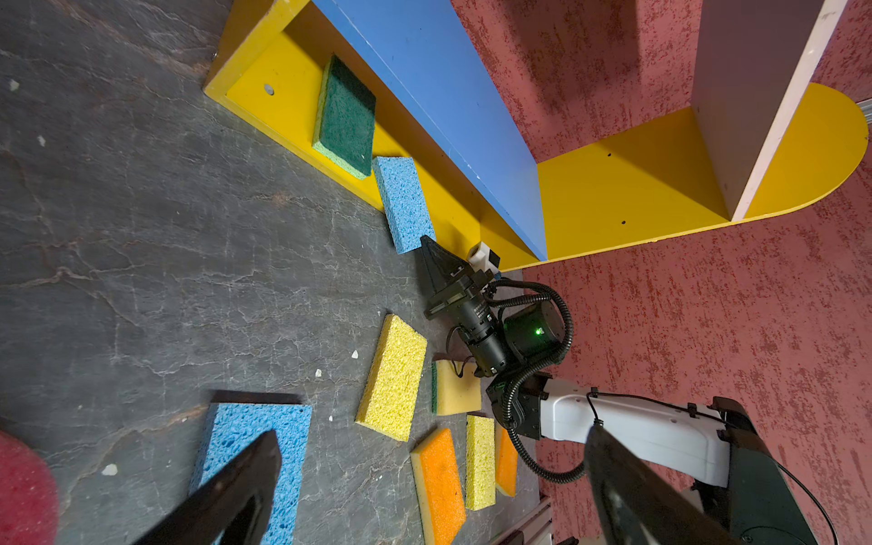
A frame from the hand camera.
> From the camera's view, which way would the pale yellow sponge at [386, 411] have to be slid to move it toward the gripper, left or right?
Right
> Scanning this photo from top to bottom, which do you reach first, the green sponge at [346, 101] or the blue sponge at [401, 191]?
The green sponge
